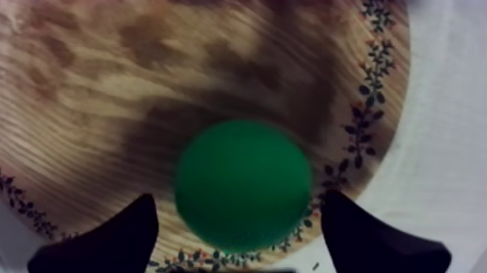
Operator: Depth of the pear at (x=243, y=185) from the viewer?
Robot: Around 0.110 m.
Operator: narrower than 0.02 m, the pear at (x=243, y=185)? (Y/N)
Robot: N.
